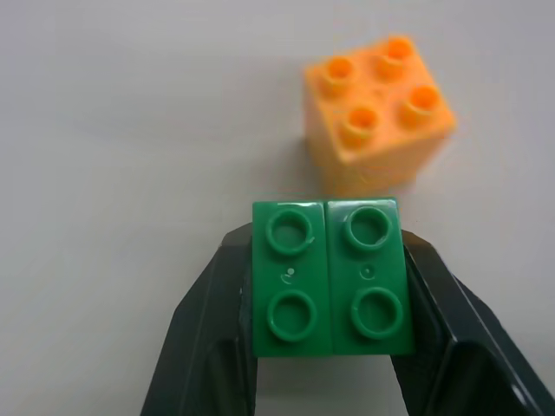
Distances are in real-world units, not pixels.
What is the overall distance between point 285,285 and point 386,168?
0.153ft

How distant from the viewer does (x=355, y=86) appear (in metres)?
0.09

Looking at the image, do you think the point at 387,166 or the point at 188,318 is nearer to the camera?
the point at 188,318

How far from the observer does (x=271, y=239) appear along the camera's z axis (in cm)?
7.4

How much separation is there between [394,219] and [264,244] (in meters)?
0.03

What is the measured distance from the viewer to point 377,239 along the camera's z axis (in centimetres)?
7.5

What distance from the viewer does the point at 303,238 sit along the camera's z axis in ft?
0.25

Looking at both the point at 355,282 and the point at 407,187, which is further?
the point at 407,187

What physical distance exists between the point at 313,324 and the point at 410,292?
22 mm

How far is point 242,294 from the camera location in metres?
0.07

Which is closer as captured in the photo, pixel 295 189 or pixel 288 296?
pixel 288 296

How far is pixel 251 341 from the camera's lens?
70 mm

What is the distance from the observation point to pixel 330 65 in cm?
9.2

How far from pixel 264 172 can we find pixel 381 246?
2.12 inches

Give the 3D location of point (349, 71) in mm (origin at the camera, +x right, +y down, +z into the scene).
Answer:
(19, -37, 92)

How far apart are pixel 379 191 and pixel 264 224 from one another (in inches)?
1.95

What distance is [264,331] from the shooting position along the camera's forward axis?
7.2 cm

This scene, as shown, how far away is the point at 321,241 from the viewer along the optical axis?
7.6 cm

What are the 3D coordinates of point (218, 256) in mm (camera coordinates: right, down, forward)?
(-13, 11, 77)

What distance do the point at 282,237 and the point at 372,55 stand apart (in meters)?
0.06

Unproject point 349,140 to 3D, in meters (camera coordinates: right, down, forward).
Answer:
(0.018, -0.017, 0.084)
